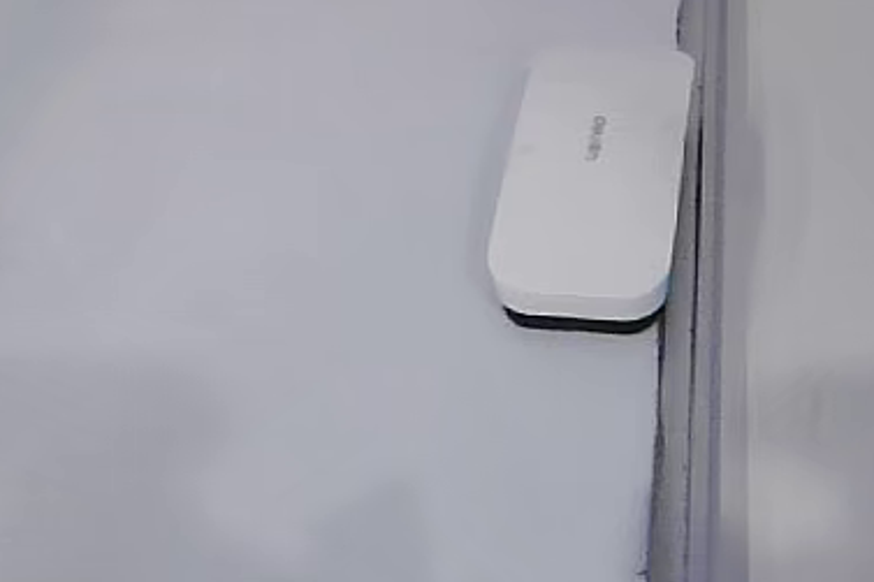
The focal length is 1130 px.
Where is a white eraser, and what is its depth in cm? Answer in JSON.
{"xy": [590, 195], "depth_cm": 39.0}
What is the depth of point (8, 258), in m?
0.427
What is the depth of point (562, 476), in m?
0.352
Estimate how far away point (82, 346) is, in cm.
39.9
